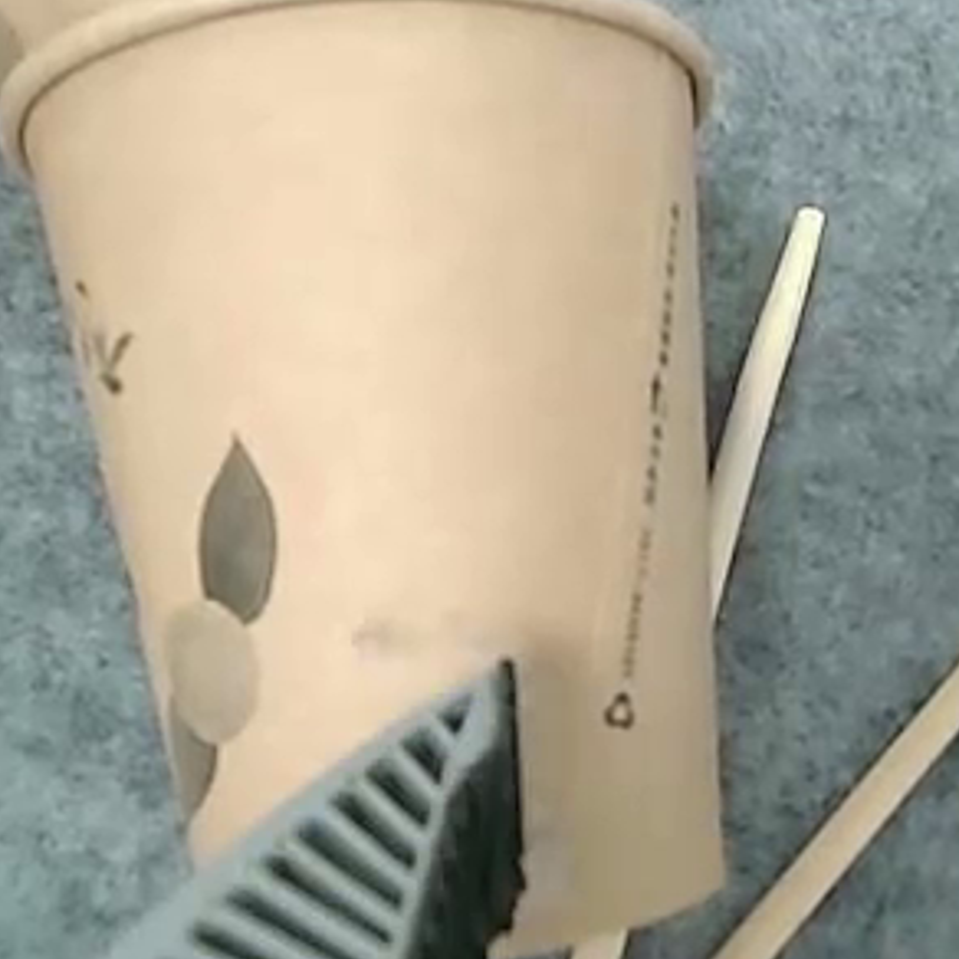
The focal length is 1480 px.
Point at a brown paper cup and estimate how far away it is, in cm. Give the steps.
Pixel: (369, 208)
Edge pixels: (103, 463), (704, 451)
Apparent span = sqrt((704 - 103)**2 + (463 - 451)**2) = 601 px
True span ~ 5.8 cm
Depth = focal length * true span / apparent span = 1480 * 5.8 / 601 = 14.3 cm
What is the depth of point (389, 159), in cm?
13.1
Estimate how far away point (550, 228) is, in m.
0.14
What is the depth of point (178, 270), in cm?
13.3
